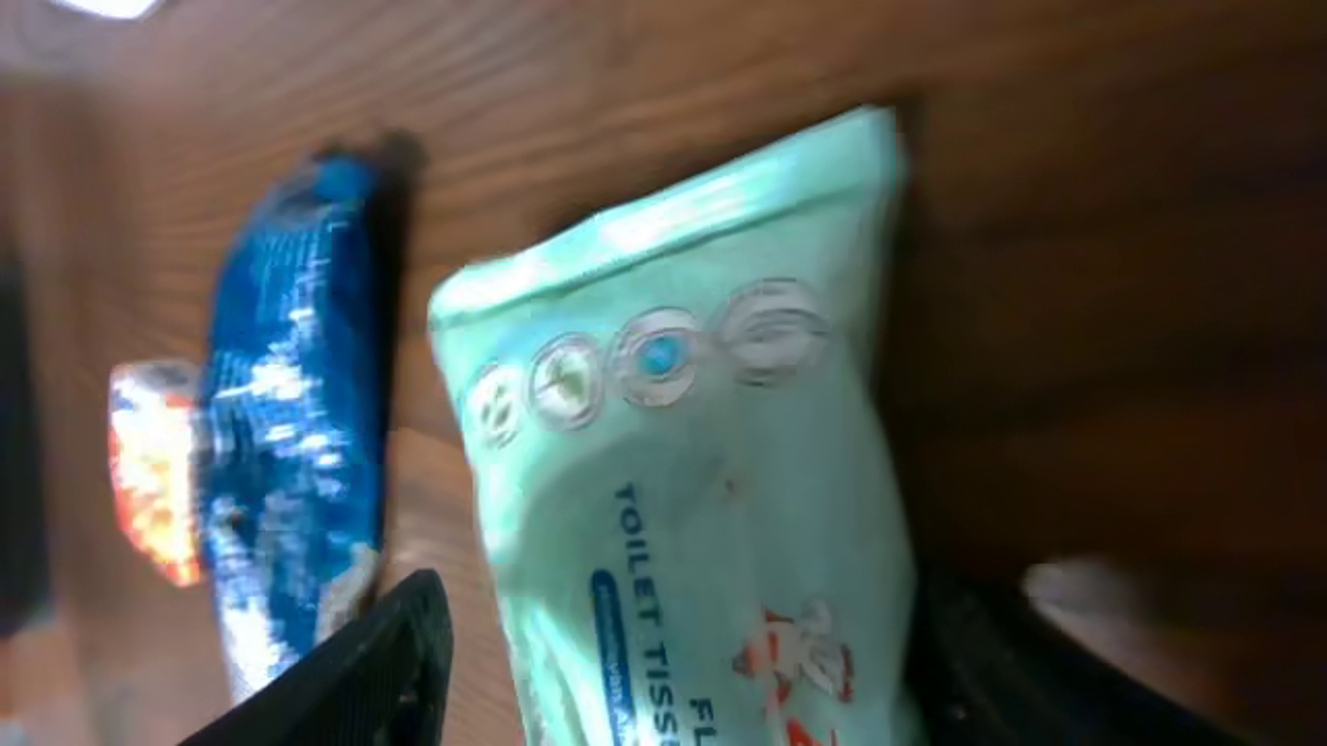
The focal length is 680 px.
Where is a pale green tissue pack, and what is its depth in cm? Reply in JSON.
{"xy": [685, 415], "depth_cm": 8.5}
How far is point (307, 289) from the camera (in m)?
0.160
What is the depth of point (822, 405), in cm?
8.2
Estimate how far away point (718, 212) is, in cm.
9.1
